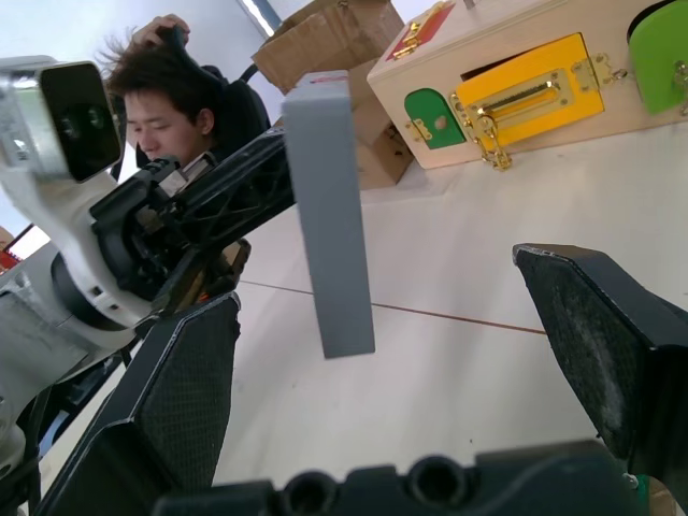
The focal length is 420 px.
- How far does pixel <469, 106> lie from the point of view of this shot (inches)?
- 16.9 in
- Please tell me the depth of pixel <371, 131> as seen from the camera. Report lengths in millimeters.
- 538 mm
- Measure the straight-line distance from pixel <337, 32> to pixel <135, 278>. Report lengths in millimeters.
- 550 mm
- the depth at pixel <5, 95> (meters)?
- 0.138 m
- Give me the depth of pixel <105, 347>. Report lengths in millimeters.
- 194 mm
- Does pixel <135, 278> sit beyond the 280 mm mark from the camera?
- nope
